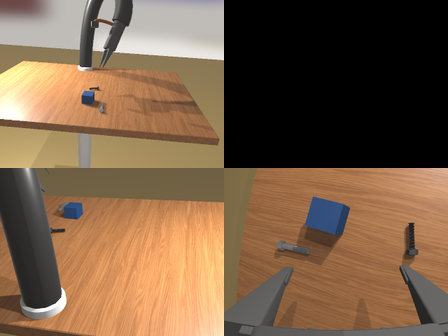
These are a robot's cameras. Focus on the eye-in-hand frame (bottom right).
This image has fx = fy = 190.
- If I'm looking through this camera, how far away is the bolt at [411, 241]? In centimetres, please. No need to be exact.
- 26 centimetres
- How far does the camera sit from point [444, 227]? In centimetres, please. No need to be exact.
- 26 centimetres
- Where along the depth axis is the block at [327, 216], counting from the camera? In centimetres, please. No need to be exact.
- 27 centimetres
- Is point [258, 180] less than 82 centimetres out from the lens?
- yes
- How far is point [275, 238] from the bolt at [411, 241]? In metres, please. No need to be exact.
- 0.24 metres
